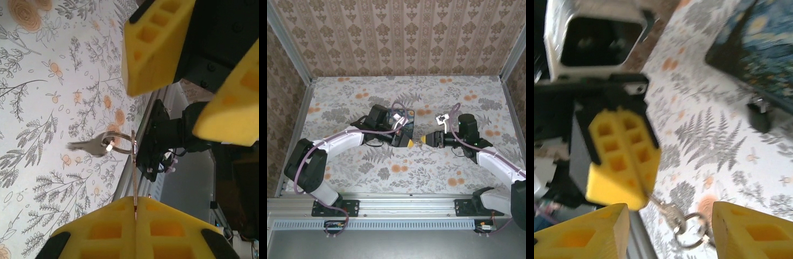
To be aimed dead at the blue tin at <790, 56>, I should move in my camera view up.
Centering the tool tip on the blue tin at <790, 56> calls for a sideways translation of 10.6 cm to the right.
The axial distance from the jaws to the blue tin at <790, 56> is 12.7 cm.
